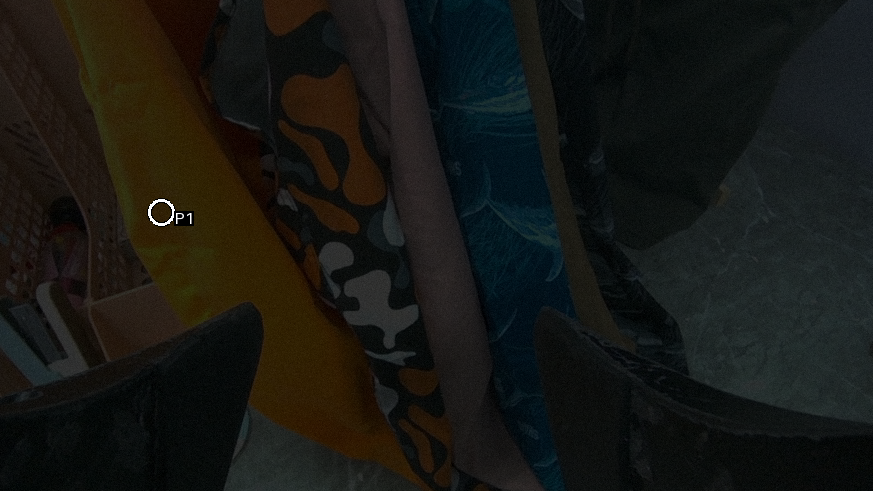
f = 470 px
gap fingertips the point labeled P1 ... 6.0 in
